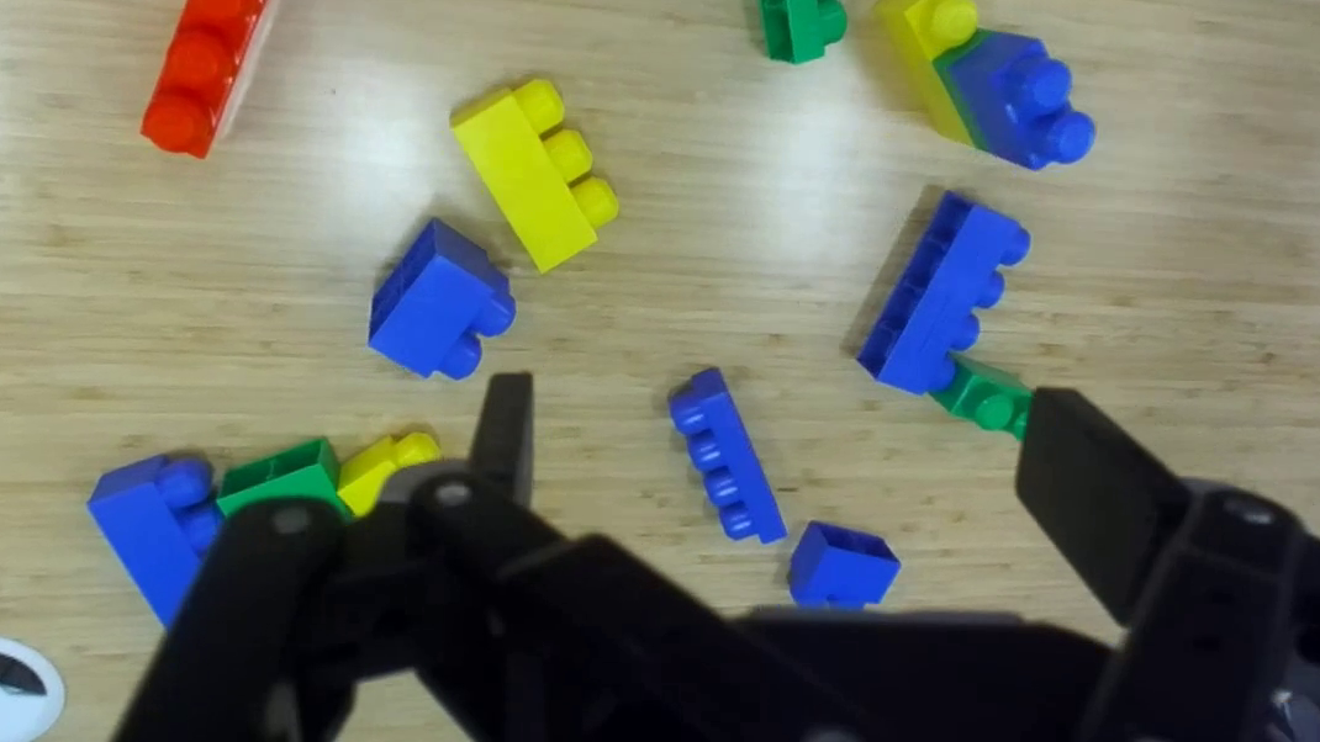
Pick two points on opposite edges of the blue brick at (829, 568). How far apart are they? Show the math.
Actual size ≈ 7.2 cm
Edges: (792, 559), (891, 583)
Size in pixels = √((891 − 792)² + (583 − 559)²) = 102 px
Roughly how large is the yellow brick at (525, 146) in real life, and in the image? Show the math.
Actual size ≈ 9.7 cm
Edges: (493, 92), (586, 247)
Size in pixels = √((586 − 493)² + (247 − 92)²) = 181 px
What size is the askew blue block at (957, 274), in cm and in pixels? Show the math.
Actual size ≈ 12.5 cm
Edges: (897, 387), (992, 211)
Size in pixels = √((992 − 897)² + (387 − 211)²) = 200 px
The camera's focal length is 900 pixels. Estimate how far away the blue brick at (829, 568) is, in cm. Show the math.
Depth = focal length × actual size ÷ size in pixels = 900 × 7.2 ÷ 102 = 63.5 cm
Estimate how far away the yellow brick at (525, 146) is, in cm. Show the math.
Depth = focal length × actual size ÷ size in pixels = 900 × 9.7 ÷ 181 = 48.2 cm
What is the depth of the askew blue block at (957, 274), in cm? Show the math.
Depth = focal length × actual size ÷ size in pixels = 900 × 12.5 ÷ 200 = 56.2 cm
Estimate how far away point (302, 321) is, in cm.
52.1
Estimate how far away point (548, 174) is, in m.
0.488
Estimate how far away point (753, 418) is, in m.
0.610
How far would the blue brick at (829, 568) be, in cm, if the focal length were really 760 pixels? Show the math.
Depth = focal length × actual size ÷ size in pixels = 760 × 7.2 ÷ 102 = 53.6 cm
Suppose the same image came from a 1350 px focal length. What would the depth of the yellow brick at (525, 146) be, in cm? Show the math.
Depth = focal length × actual size ÷ size in pixels = 1350 × 9.7 ÷ 181 = 72.3 cm
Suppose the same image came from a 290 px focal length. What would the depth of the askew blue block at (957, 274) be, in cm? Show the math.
Depth = focal length × actual size ÷ size in pixels = 290 × 12.5 ÷ 200 = 18.1 cm
